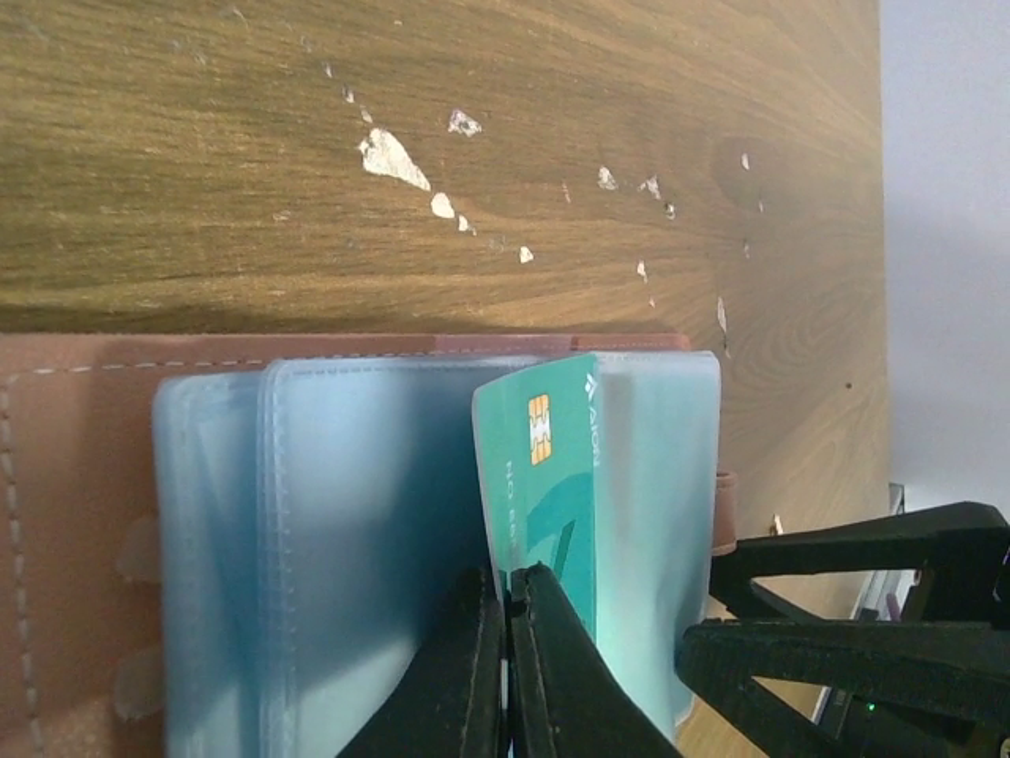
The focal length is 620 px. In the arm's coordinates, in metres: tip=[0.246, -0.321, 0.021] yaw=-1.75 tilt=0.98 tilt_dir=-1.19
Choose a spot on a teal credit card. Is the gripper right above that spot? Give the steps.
Teal credit card: at (534, 414)
Going straight down, the gripper lands at: (443, 591)
Offset right in the picture ≈ 0.005 m
Offset up in the picture ≈ 0.029 m
Picture right, in the arm's axes = (cos(yaw), sin(yaw)) = (cos(-1.75), sin(-1.75)) = (-0.178, -0.984)
Picture up, in the arm's axes = (-sin(yaw), cos(yaw)) = (0.984, -0.178)
Move = offset right × picture right + offset up × picture up = 0.005 × (-0.178, -0.984) + 0.029 × (0.984, -0.178) = (0.028, -0.010) m
Target = tip + move = (0.246, -0.321) + (0.028, -0.010) = (0.274, -0.331) m
Distance to move = √(0.028² + (-0.010)²) = 0.030 m
Lined up (within 0.02 m)? 0.030 ≥ 0.02, so no
